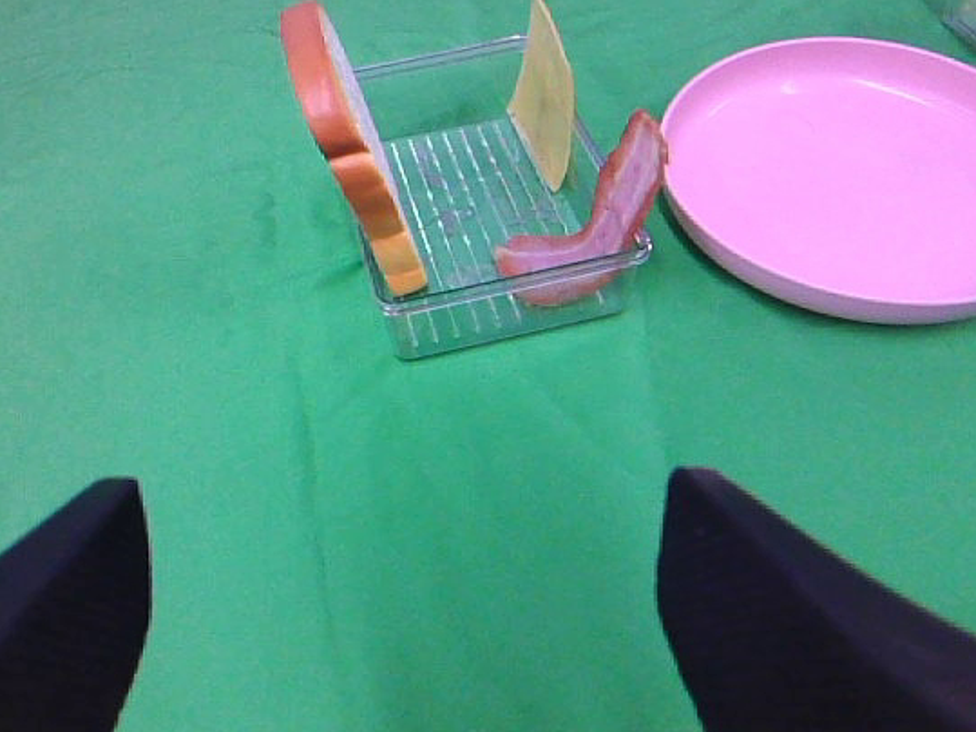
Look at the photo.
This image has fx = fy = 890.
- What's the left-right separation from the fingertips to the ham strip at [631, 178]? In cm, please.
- 11.4 centimetres to the right.
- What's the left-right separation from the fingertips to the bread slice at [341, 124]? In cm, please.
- 2.1 centimetres to the left.
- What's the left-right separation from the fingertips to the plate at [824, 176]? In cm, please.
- 23.6 centimetres to the right.
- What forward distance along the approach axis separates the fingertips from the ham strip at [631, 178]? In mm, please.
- 313 millimetres.
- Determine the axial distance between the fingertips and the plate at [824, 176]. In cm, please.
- 37.6 centimetres.
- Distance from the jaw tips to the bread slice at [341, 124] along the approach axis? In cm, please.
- 28.8 centimetres.
